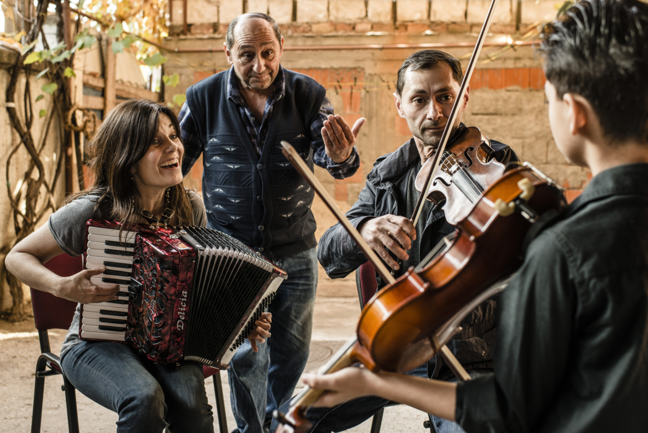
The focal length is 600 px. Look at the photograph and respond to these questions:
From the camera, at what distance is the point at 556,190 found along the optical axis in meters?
0.92

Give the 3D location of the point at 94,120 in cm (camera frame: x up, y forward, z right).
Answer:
(73, 451, -175)

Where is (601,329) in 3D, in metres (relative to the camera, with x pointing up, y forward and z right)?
(-0.16, 0.84, 0.39)

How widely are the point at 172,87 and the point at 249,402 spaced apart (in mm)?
3378

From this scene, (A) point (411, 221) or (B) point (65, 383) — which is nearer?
(A) point (411, 221)

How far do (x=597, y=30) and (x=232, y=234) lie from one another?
1.73 m

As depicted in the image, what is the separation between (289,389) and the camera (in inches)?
95.2

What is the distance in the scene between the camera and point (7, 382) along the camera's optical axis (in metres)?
3.02

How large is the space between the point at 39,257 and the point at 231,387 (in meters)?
0.90

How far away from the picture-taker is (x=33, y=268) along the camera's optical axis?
1770 mm

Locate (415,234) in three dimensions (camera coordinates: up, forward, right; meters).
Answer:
(-0.04, 1.50, 0.23)

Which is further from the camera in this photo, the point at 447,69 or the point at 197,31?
the point at 197,31

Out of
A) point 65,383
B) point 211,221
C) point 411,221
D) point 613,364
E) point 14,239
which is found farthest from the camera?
point 14,239

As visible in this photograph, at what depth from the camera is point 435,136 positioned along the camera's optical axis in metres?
1.66

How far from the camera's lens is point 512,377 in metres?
0.88

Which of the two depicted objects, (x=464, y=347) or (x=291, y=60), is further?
(x=291, y=60)

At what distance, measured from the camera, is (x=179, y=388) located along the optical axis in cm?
168

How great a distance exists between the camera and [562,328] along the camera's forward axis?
0.85 m

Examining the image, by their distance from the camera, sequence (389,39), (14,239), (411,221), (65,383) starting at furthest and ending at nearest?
(389,39), (14,239), (65,383), (411,221)

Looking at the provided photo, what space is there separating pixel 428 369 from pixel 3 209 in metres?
3.34

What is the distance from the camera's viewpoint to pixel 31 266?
178 centimetres

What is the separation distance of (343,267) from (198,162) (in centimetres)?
335

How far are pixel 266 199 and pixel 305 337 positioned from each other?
0.59 m
